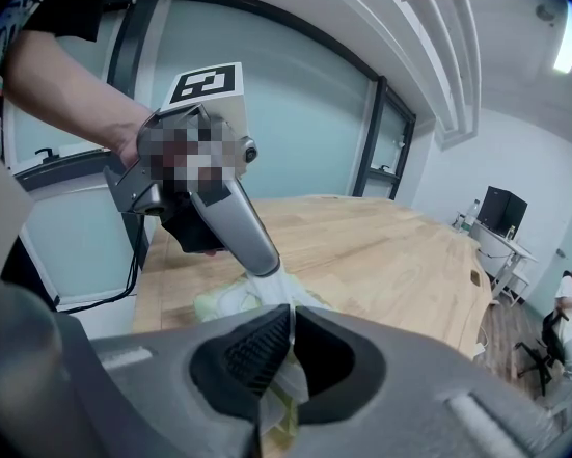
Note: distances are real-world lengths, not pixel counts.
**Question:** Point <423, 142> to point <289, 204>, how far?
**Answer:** Approximately 212.4 cm.

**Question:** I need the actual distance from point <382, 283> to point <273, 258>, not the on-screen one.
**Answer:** Approximately 24.1 cm.

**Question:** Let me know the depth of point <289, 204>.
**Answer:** Approximately 58.5 cm.

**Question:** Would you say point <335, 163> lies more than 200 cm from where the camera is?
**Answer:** No.

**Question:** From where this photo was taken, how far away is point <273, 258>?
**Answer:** Approximately 11.0 cm.

